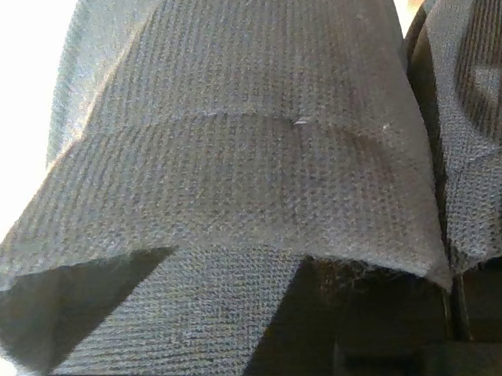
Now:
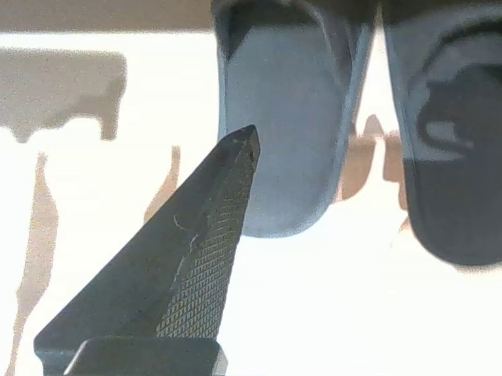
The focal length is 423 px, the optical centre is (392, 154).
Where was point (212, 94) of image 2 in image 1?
out of view
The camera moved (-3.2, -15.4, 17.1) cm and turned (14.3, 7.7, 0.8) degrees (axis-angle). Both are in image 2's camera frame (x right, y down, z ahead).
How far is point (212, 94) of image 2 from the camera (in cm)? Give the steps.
Match in image 1: out of view, so can't triangulate
Estimated depth ≈ 27.1 cm
